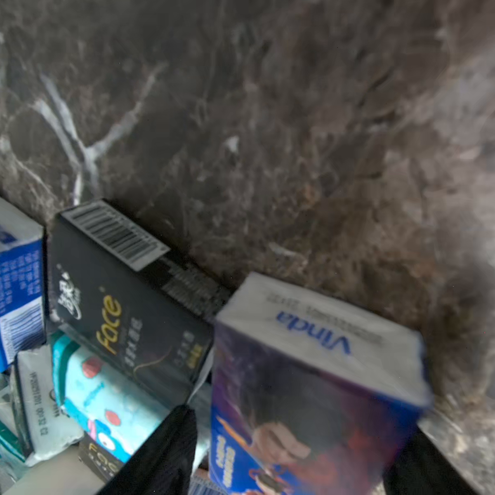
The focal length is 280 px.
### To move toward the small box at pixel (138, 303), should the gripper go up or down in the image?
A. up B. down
A.

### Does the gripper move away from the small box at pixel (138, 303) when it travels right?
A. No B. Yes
B.

